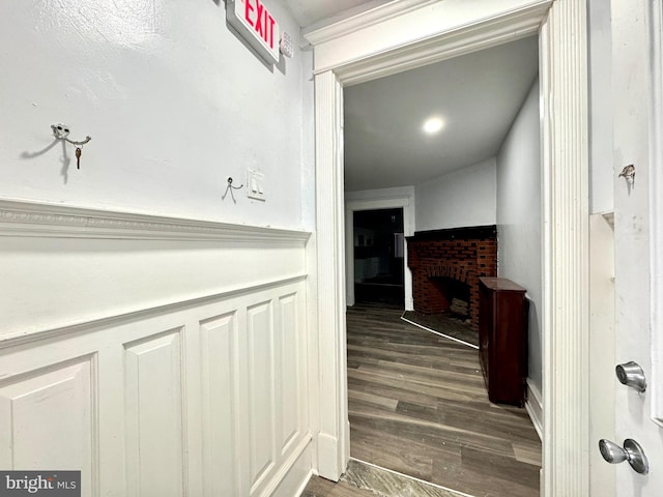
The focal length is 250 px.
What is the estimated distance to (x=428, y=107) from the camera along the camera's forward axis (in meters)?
2.10

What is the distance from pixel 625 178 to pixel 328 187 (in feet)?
3.29

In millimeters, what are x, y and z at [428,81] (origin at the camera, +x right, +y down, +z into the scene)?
(692, -1195, 1788)

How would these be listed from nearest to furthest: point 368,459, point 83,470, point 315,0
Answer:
1. point 83,470
2. point 315,0
3. point 368,459

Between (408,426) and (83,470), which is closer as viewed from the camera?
(83,470)

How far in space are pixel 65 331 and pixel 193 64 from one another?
2.65 feet

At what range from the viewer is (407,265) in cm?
443

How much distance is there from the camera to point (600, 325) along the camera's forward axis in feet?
2.97

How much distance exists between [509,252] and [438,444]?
1963 mm

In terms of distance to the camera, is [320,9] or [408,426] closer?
[320,9]

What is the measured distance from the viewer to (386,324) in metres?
3.74

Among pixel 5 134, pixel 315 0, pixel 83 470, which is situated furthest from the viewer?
pixel 315 0

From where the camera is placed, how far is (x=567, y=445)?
0.94m

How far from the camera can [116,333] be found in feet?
1.94

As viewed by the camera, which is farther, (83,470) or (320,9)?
(320,9)

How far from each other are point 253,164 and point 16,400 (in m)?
0.88

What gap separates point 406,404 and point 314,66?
2300 mm

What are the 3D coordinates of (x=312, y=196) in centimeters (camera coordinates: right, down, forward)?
(-10, -28, 133)

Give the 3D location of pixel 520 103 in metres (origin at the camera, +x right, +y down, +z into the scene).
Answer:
(1.57, -1.21, 2.08)

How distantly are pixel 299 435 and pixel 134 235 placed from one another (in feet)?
4.04

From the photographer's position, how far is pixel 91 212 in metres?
0.52

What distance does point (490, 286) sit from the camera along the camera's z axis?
2.03m

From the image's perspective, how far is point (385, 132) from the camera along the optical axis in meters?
2.52
